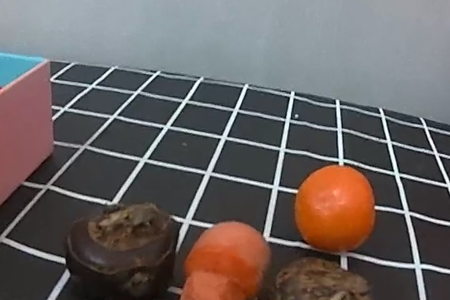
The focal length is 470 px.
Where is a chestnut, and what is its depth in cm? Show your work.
Position in the image: (121, 252)
Edge pixels: (66, 255), (175, 255)
Size in pixels = 175 − 66 = 109 px
Real size ≈ 4.3 cm
Depth = focal length × real size ÷ size in pixels = 470 × 4.3 ÷ 109 = 18.5 cm
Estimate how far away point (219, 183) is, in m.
0.266
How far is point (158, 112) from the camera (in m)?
0.336
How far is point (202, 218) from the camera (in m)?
0.238
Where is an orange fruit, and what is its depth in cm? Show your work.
Position in the image: (333, 203)
Edge pixels: (335, 165), (335, 252)
Size in pixels = 252 − 165 = 87 px
Real size ≈ 4.1 cm
Depth = focal length × real size ÷ size in pixels = 470 × 4.1 ÷ 87 = 22.1 cm
